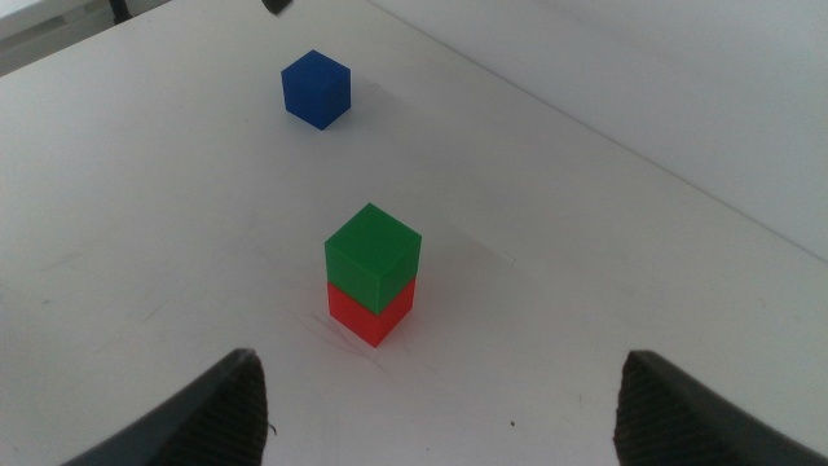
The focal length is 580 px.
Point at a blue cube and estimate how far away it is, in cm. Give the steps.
Location: (315, 78)
Edge pixels: (284, 70), (348, 107)
Span in the image = √((348 − 284)² + (107 − 70)²) = 74 px
True span ≈ 7.7 cm
Depth = focal length × true span / span in the image = 580 × 7.7 / 74 = 60.4 cm
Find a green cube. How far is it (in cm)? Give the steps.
Location: (371, 250)
Edge pixels: (345, 293), (397, 221)
Span in the image = √((397 − 345)² + (293 − 221)²) = 89 px
True span ≈ 6.6 cm
Depth = focal length × true span / span in the image = 580 × 6.6 / 89 = 43.0 cm
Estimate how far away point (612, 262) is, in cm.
55.0
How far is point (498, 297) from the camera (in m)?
0.513
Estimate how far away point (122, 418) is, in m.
0.420
